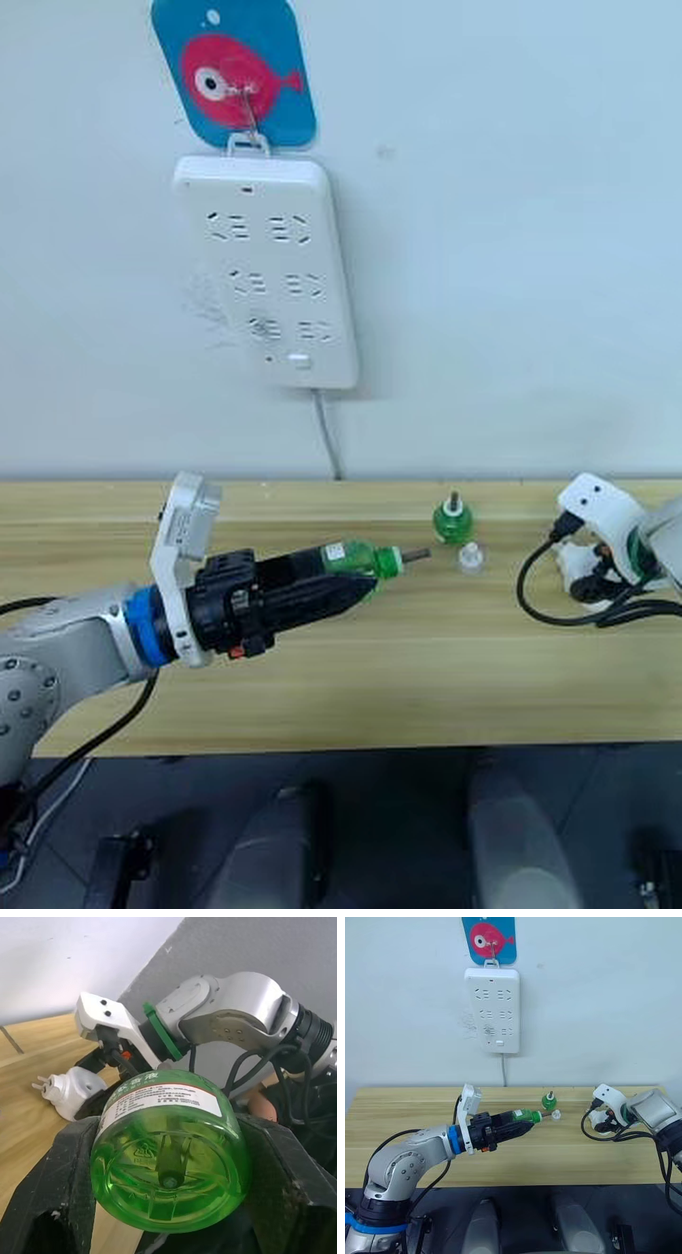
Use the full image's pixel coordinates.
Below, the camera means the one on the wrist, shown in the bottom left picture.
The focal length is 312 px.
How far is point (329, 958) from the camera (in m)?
0.581
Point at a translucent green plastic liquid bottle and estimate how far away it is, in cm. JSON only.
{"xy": [167, 1150], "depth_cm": 7.9}
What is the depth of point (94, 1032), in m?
0.289
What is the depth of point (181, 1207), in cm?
8.7
